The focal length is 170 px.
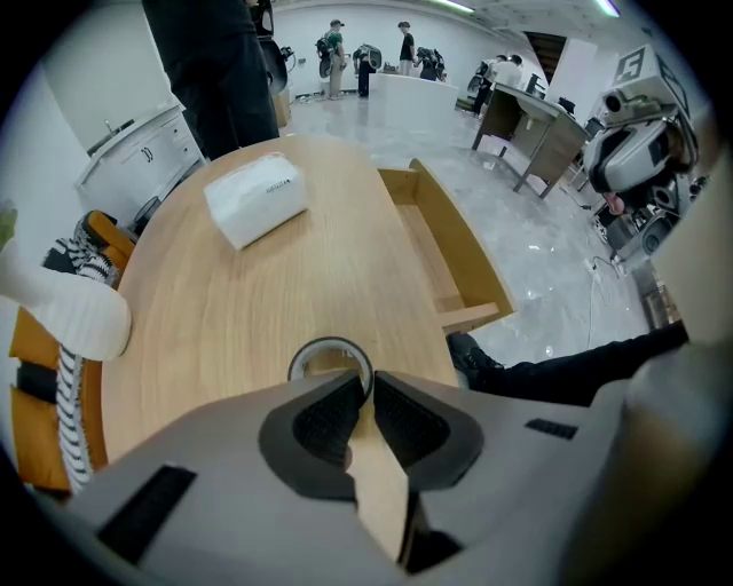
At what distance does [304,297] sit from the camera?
0.146m

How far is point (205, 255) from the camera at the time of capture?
0.164 metres

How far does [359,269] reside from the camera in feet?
0.522

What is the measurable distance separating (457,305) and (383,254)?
0.182 metres

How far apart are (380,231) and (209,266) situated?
0.200 meters

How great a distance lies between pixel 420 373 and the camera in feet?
0.395

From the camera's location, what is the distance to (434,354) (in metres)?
0.127

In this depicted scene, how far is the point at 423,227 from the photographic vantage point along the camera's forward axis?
0.346 meters

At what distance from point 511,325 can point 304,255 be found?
828mm

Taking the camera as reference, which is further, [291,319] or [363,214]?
[363,214]

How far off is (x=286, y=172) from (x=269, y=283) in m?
0.115

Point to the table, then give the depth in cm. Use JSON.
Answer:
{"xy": [255, 197], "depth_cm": 13.9}

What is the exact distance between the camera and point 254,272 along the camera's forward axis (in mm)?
155

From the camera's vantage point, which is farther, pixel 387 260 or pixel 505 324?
pixel 505 324

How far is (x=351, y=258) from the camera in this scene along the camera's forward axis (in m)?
0.164

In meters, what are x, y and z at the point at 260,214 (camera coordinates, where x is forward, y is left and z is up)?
(0.152, 0.107, 0.075)

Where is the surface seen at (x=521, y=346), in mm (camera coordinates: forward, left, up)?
(562, -654, -246)

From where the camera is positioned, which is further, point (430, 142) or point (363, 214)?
point (430, 142)
